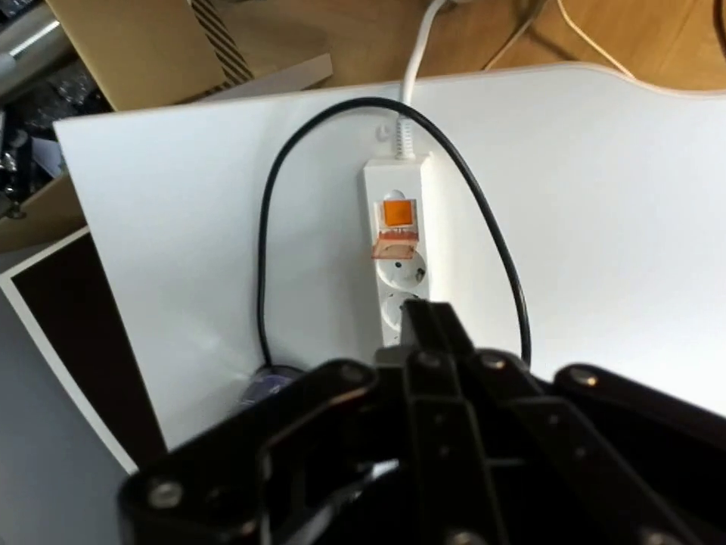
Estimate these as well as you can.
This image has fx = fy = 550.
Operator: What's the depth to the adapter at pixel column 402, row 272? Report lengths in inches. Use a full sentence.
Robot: The distance from the camera to the adapter at pixel column 402, row 272 is 18.1 in.
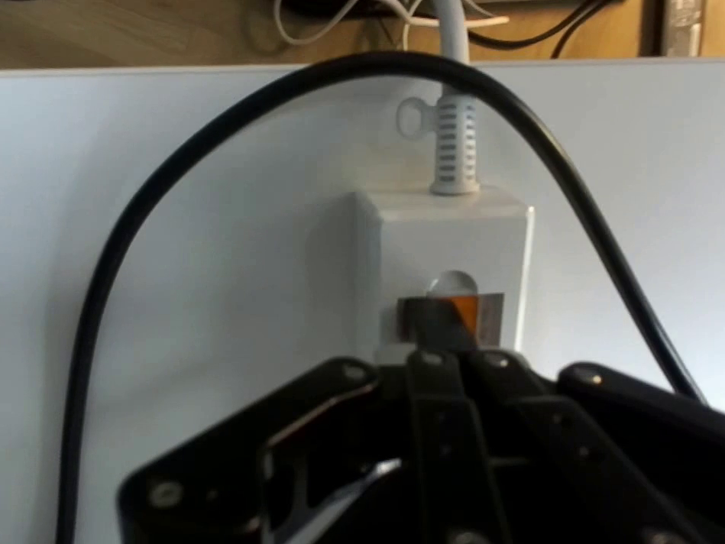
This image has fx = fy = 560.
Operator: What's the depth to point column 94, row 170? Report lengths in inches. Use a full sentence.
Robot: The distance from the camera to point column 94, row 170 is 7.0 in.
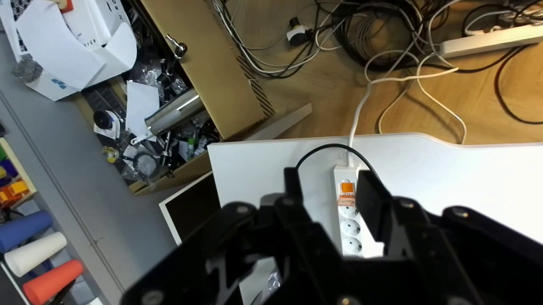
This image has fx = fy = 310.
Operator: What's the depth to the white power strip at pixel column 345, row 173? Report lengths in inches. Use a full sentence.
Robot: The distance from the camera to the white power strip at pixel column 345, row 173 is 24.0 in.
